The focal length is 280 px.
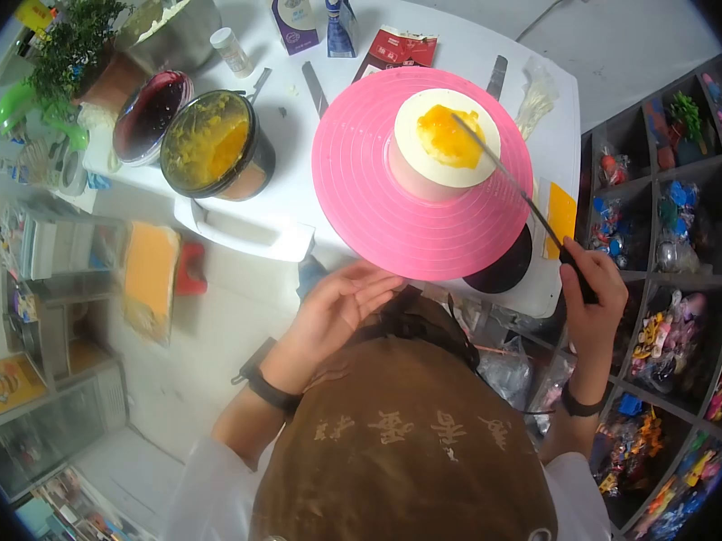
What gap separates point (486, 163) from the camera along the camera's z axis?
0.248 m

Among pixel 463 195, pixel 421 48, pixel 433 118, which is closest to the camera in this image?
pixel 433 118

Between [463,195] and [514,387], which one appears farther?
[514,387]

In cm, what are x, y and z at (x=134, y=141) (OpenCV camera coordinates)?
(-48.0, -26.7, 39.0)

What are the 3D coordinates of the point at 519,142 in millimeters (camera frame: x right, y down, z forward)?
(226, -178, 314)

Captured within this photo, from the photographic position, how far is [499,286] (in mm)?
448

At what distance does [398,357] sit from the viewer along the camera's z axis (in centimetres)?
29.9

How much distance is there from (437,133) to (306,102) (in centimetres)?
32.3

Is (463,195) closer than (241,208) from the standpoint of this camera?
Yes

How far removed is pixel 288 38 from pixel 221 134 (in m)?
0.291

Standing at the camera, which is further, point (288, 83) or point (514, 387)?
point (514, 387)

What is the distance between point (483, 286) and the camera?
0.452m

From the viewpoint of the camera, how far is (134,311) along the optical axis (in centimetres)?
109.6

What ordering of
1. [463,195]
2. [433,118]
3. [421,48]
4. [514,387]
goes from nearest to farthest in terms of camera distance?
[433,118] < [463,195] < [421,48] < [514,387]

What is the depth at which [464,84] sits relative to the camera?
31.4 cm

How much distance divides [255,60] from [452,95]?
18.78 inches

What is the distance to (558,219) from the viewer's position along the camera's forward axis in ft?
1.451

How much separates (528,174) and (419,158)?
0.194m

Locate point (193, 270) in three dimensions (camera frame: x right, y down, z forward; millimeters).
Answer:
(-915, 5, 1318)

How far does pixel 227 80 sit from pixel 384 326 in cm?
59.6

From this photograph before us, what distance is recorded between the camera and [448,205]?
1.044ft

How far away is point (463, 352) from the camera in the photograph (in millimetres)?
359

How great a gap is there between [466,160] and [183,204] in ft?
1.672
